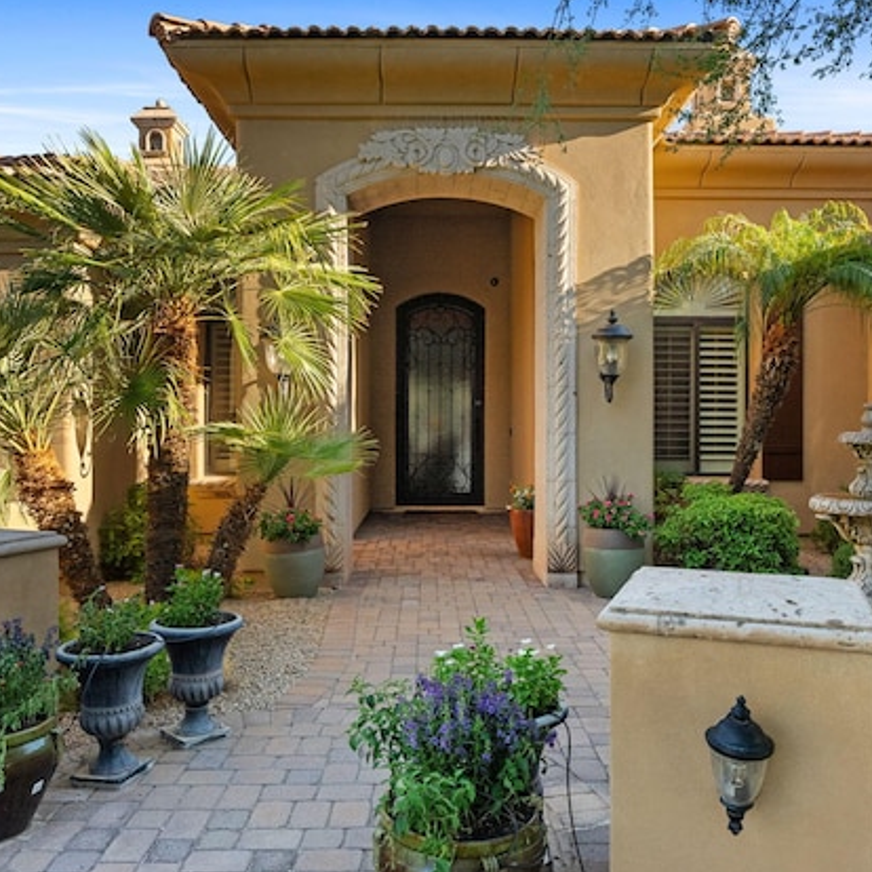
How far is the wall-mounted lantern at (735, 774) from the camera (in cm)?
198.0
